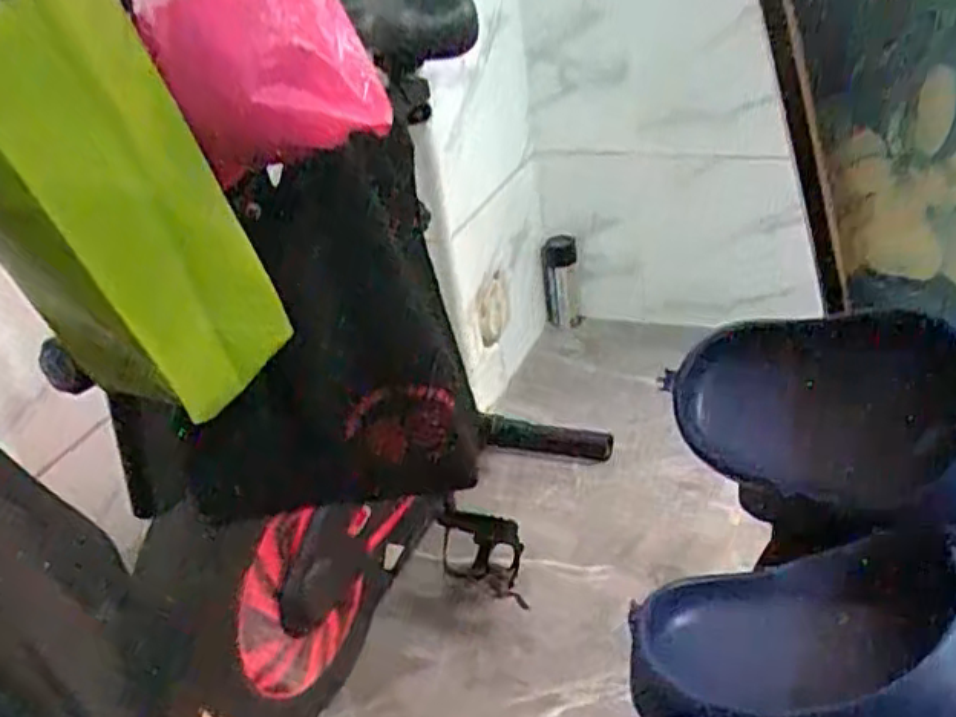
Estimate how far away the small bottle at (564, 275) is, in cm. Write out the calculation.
Edge pixels: (558, 234), (564, 327)
Physical size ~ 18.5 cm
Apparent size = sqrt((564 - 558)**2 + (327 - 234)**2) = 93 px
Focal length ~ 890 px
Depth = focal length * physical size / apparent size = 890 * 18.5 / 93 = 177.0 cm
